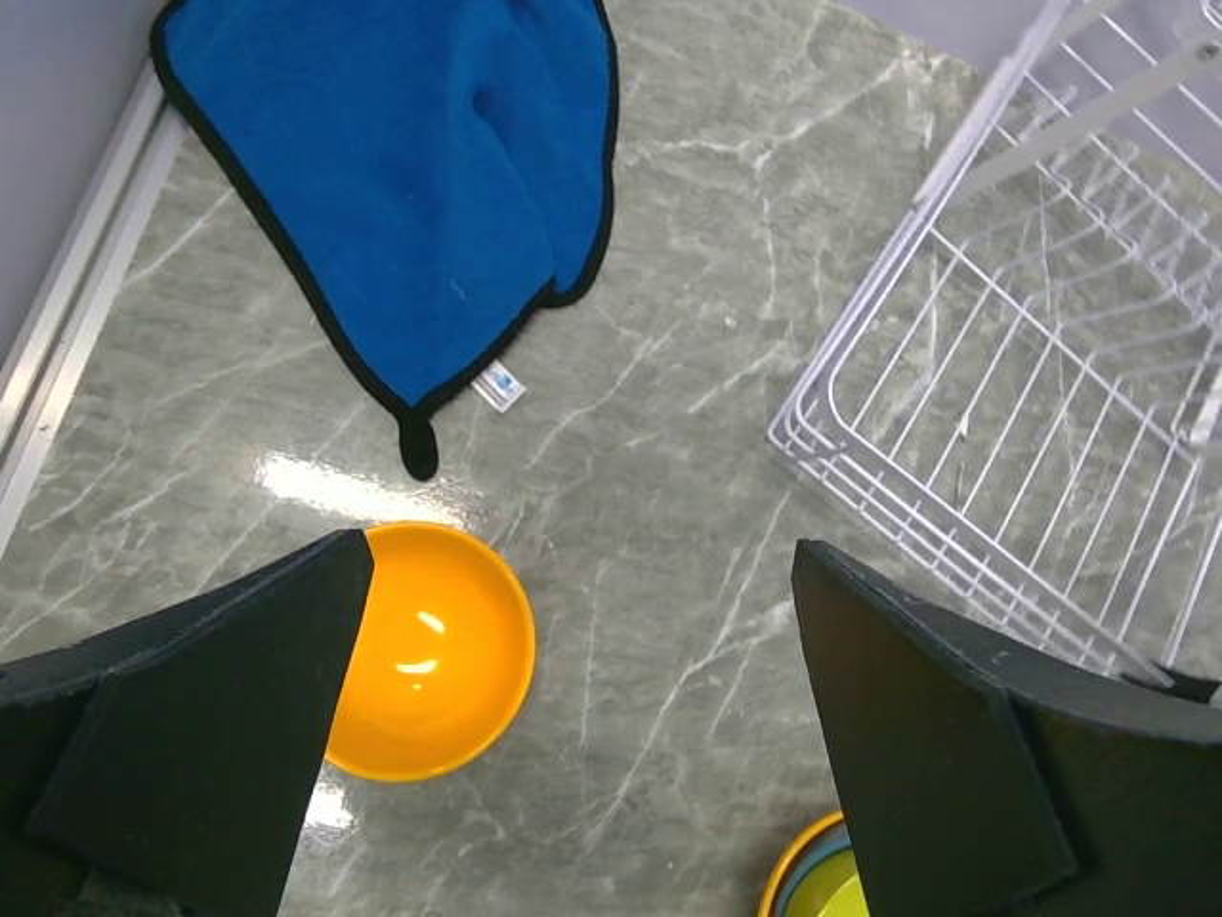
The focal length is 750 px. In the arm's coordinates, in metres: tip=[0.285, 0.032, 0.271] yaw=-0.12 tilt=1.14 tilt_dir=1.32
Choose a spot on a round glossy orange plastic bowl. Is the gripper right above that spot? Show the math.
Round glossy orange plastic bowl: pixel (443, 658)
Spot straight below the gripper: (466, 603)
Error right in the picture ≈ -0.008 m
Error up in the picture ≈ -0.026 m
Picture right, in the arm's axes = (cos(yaw), sin(yaw)) = (cos(-0.12), sin(-0.12)) = (0.993, -0.120)
Picture up, in the arm's axes = (-sin(yaw), cos(yaw)) = (0.120, 0.993)
Move = error right · picture right + error up · picture up = -0.008 · (0.993, -0.120) + (-0.026) · (0.120, 0.993) = (-0.011, -0.025) m
New position = tip + move = (0.285, 0.032) + (-0.011, -0.025) = (0.274, 0.007) m
Length of the move = √((-0.011)² + (-0.025)²) = 0.027 m
Lined up (within 0.02 m)? 0.027 ≥ 0.02, so no
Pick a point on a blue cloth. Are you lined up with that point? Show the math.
Blue cloth: pixel (417, 148)
Spot straight below the gripper: (466, 603)
Error right in the picture ≈ -0.042 m
Error up in the picture ≈ 0.255 m
Picture right, in the arm's axes = (cos(yaw), sin(yaw)) = (cos(-0.12), sin(-0.12)) = (0.993, -0.120)
Picture up, in the arm's axes = (-sin(yaw), cos(yaw)) = (0.120, 0.993)
Move = error right · picture right + error up · picture up = -0.042 · (0.993, -0.120) + 0.255 · (0.120, 0.993) = (-0.011, 0.258) m
New position = tip + move = (0.285, 0.032) + (-0.011, 0.258) = (0.274, 0.290) m
Length of the move = √((-0.011)² + 0.258²) = 0.258 m
Lined up (within 0.02 m)? 0.258 ≥ 0.02, so no
